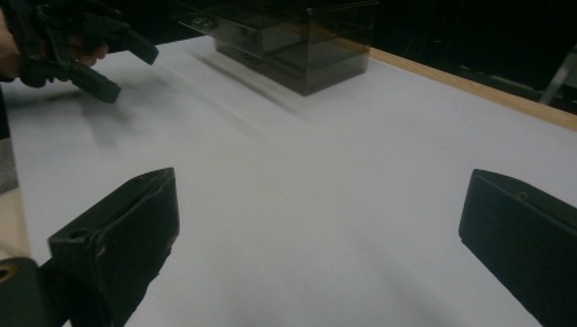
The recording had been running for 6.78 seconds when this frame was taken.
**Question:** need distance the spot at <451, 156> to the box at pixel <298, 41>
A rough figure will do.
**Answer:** 216 millimeters

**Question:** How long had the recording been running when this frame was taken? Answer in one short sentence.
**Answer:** The recording had been running for 6.78 seconds.

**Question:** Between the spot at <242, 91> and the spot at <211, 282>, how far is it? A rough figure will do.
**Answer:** 272 millimeters

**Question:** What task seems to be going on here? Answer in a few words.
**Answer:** Unclear, perhaps handling a see-through container

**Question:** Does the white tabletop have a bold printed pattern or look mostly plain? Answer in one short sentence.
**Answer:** The white tabletop looks mostly plain.

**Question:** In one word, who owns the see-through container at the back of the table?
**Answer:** Unknown

